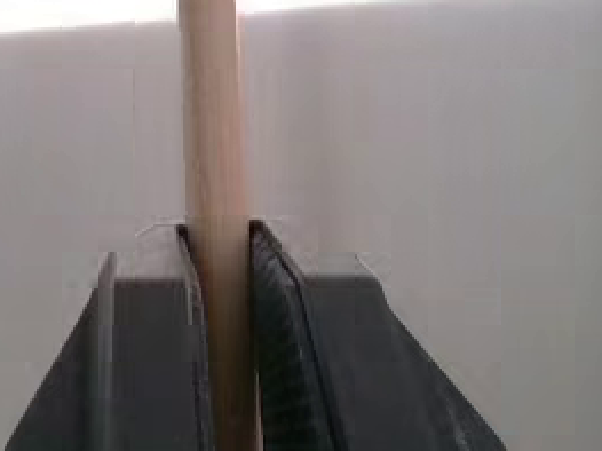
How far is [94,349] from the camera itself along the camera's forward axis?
7.3 cm

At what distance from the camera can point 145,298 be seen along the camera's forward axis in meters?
0.075

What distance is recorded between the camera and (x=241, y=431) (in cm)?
8.8

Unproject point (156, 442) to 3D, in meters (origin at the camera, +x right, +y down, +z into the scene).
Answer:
(-0.010, 0.016, 0.064)

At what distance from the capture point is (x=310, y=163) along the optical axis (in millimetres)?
170

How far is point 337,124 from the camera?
0.175 m

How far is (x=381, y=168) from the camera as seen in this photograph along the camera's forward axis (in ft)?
0.559

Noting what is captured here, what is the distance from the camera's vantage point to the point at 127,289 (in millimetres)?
76

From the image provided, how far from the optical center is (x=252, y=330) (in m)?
0.092

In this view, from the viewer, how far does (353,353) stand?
0.243ft

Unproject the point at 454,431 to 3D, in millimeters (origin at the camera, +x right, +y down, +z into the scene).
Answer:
(11, 15, 71)
